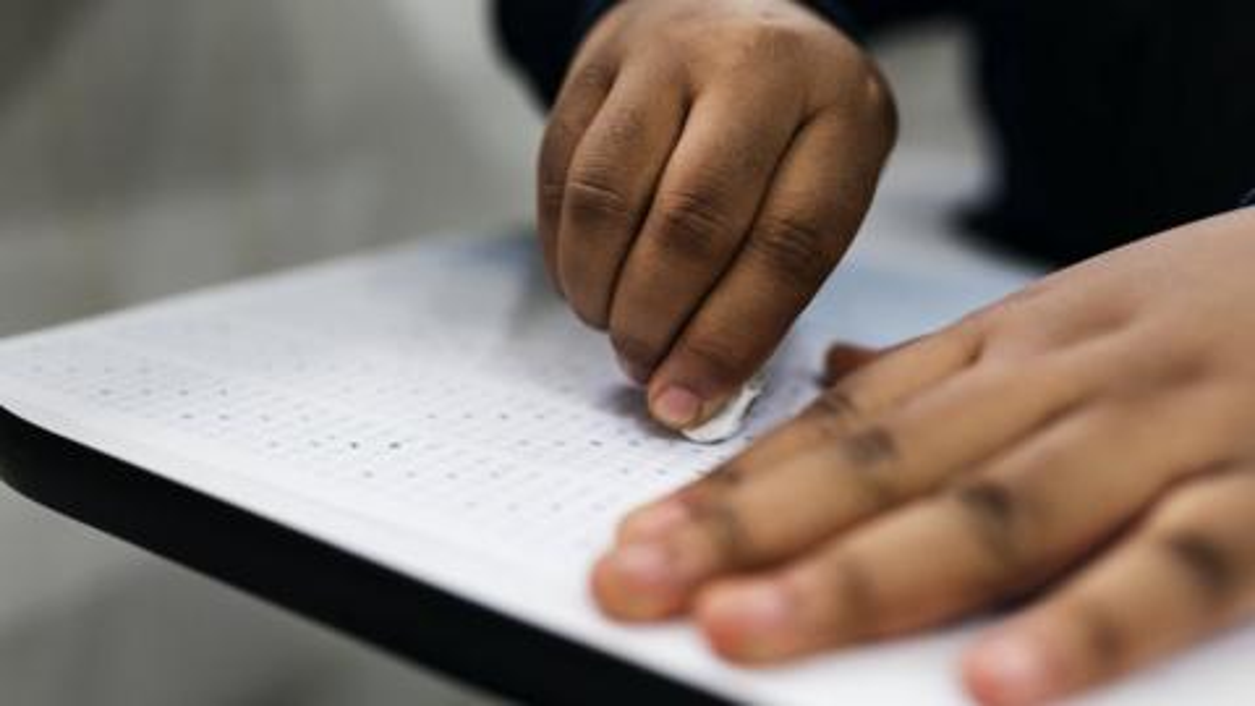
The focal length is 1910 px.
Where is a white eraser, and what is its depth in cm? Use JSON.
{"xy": [730, 414], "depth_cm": 38.1}
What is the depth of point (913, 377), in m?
0.34
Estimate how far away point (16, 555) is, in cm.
49.6
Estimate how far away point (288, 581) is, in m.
0.32
